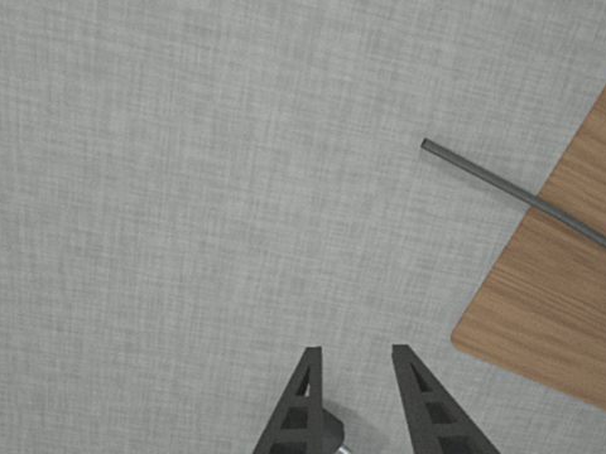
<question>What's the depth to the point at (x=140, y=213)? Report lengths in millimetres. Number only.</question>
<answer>221</answer>
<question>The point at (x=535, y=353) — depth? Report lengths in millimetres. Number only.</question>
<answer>234</answer>
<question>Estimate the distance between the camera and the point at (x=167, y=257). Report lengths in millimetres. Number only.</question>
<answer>228</answer>
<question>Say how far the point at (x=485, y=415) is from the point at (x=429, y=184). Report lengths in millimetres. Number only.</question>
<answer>158</answer>
